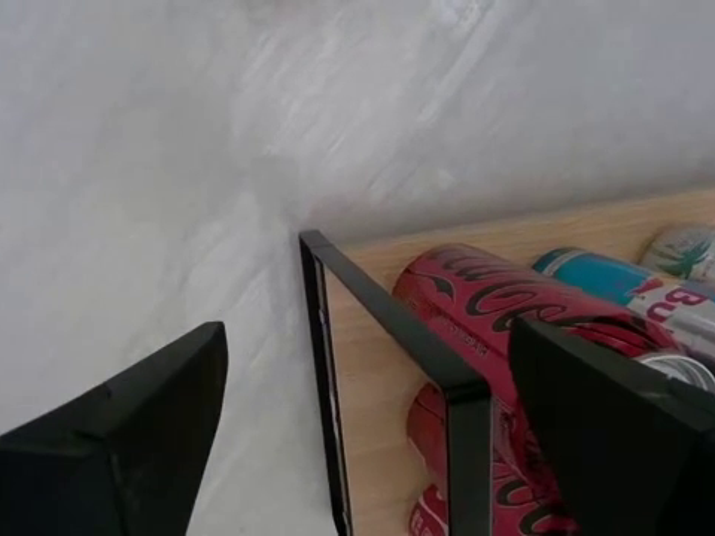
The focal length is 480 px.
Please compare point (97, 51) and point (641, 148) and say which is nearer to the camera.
point (97, 51)
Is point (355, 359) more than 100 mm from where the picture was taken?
Yes.
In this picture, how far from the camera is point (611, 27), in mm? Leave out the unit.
295
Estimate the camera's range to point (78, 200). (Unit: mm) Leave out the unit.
232
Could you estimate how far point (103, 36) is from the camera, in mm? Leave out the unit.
218
